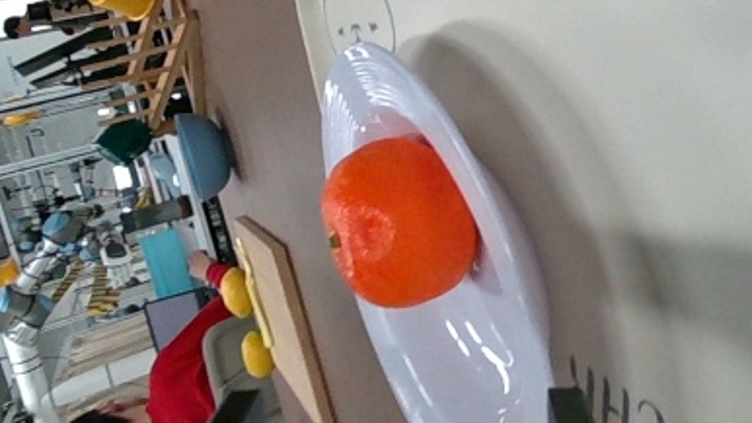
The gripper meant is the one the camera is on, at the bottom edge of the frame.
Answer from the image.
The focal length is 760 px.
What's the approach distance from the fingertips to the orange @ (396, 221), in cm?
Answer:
about 13.8 cm
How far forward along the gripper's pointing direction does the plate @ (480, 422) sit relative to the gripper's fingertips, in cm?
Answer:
about 17.0 cm
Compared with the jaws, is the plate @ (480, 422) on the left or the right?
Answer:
right
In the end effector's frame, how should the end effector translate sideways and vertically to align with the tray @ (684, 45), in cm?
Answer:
7.0 cm to the right and 8.1 cm up
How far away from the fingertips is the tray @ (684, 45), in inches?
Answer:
about 4.4 in
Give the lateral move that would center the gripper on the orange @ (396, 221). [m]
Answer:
0.011 m to the left
